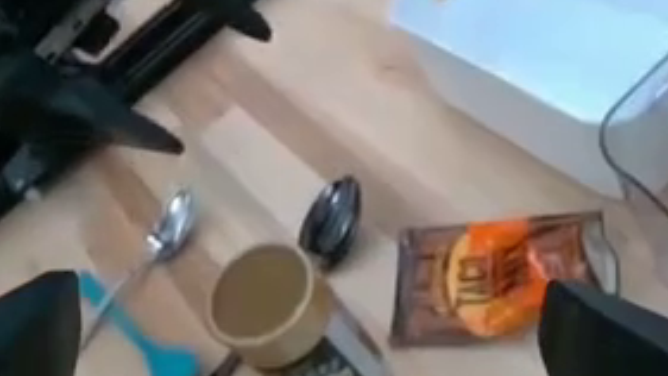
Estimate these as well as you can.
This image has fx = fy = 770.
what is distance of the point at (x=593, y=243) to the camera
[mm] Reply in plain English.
424 mm, roughly.
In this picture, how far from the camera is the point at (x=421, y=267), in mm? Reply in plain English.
Roughly 486 mm.
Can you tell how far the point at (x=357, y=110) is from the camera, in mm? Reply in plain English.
Its depth is about 598 mm.
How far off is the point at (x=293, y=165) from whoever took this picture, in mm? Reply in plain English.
Around 589 mm.
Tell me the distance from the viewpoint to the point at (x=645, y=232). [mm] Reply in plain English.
447 mm, roughly.
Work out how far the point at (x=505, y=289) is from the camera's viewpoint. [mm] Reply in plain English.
It's about 443 mm away.
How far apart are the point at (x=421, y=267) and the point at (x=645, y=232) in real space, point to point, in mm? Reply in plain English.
Close to 126 mm.
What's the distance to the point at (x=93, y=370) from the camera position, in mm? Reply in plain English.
Its depth is about 538 mm.
